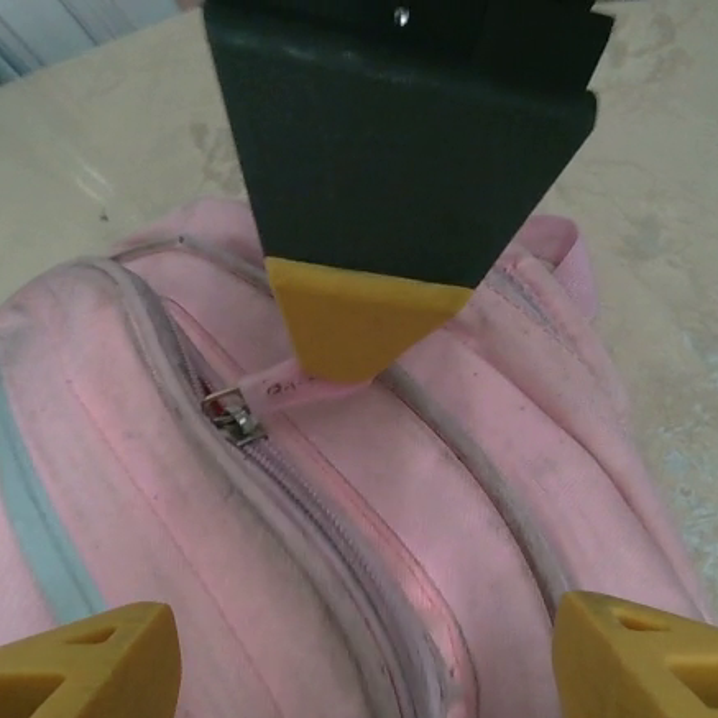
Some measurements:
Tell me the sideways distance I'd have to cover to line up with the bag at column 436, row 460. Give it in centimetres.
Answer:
right 1.8 cm
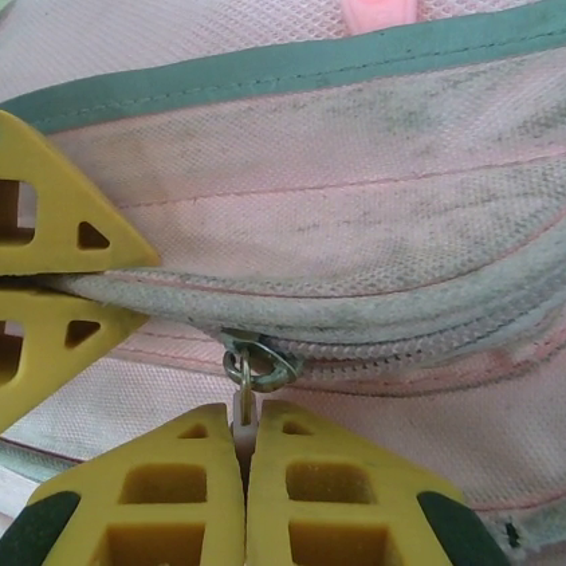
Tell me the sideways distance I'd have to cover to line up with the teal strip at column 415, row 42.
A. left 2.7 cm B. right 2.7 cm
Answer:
B.
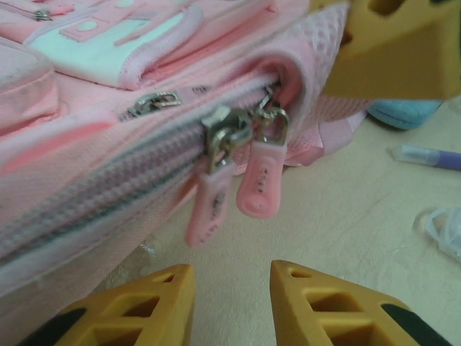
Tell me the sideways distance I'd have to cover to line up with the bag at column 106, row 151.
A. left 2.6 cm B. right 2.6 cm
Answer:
A.
